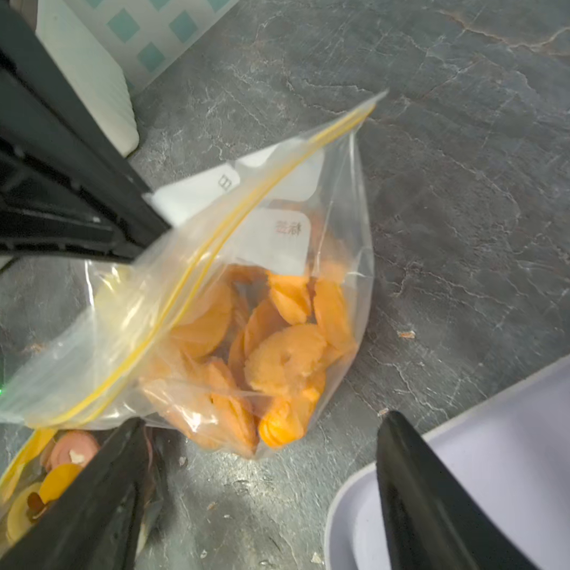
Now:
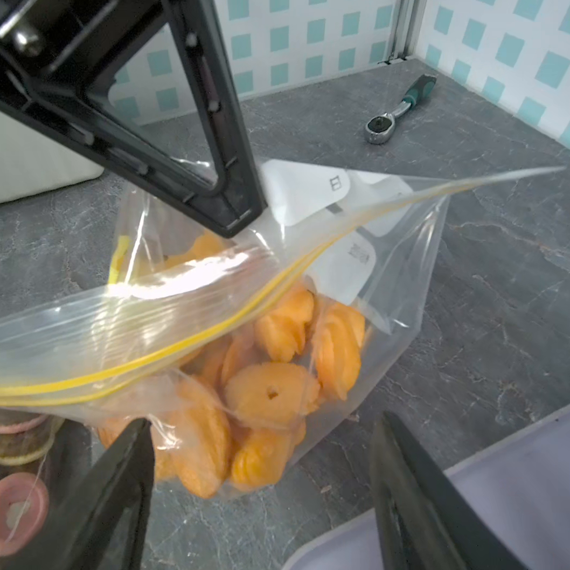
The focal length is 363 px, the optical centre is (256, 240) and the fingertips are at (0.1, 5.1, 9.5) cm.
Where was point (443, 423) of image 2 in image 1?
[522, 322]
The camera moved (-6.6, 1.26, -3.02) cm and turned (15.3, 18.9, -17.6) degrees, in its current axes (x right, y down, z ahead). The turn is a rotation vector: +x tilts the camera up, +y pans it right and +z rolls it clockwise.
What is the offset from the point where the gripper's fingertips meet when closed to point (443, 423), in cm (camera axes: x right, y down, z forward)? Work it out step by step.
Match in image 1: (522, 322)
Lens distortion: small
Without the rotation = (522, 322) rotated by (-15.3, -18.9, 17.6) degrees = (342, 469)
Shift in x = 342 - 443 = -101 px
Pixels from centre = 342 - 256 = 86 px
Depth = (focal length * move right - pixels from centre * move ahead) / shift = (363 * (-6.6) - 86 * (-3.02)) / (-101) = (-2395.8 - (-259.72)) / (-101) = -2136.08 / (-101) = 21.1 cm
Right of the camera ~ 10.9 cm
Down from the camera ~ 10.0 cm
Offset = (right, down, depth) - fingertips = (10.9, 10.0, 21.1) - (0.1, 5.1, 9.5) = (10.8, 4.9, 11.6) cm
Between the fingers? no
